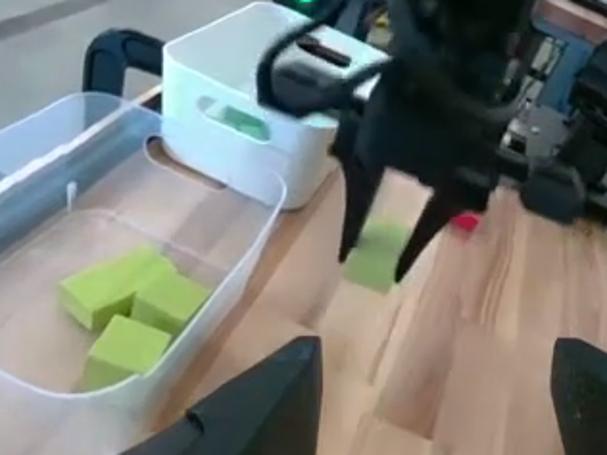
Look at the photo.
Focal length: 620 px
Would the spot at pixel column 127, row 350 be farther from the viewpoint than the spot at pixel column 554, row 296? no
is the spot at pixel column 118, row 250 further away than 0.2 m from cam yes
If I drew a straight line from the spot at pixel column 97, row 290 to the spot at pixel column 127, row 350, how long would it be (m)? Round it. about 0.06 m
